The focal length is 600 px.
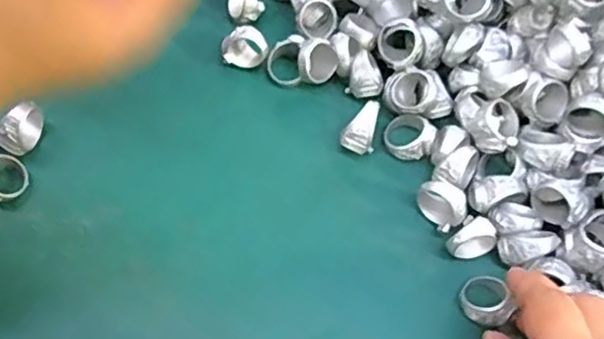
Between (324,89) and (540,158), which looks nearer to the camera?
(540,158)

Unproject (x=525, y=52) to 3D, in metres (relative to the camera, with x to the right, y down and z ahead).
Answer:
(0.127, -0.065, 0.366)

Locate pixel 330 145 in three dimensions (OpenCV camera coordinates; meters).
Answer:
(0.015, -0.013, 0.356)

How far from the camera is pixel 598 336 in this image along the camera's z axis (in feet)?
0.803

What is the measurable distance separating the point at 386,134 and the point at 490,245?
3.40 inches

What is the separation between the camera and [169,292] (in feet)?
1.019

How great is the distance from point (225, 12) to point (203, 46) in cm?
2.8

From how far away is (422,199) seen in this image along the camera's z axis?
0.338 m

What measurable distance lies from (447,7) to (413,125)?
0.218 feet

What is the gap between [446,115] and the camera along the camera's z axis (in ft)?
1.198

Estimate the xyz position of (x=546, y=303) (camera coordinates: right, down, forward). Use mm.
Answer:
(105, 59, 262)

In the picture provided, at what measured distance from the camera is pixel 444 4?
1.160 feet

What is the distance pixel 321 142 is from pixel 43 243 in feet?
0.543

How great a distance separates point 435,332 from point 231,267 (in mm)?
114

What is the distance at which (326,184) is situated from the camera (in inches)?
13.63

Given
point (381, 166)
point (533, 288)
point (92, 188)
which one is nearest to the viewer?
point (533, 288)

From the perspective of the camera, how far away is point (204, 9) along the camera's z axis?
37.8 centimetres

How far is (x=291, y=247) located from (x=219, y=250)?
0.041 m

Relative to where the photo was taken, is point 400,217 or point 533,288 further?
point 400,217

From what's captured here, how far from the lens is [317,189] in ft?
1.129

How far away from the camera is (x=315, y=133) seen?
1.173 feet

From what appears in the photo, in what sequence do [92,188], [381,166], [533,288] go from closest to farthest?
[533,288], [92,188], [381,166]
